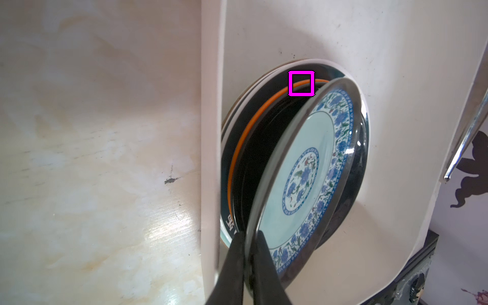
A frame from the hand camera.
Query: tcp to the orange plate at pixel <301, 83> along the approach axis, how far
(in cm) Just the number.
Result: 7.1
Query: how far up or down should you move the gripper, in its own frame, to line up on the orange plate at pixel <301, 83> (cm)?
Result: 7.0 up
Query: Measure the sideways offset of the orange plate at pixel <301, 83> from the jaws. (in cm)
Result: 4.3 to the right
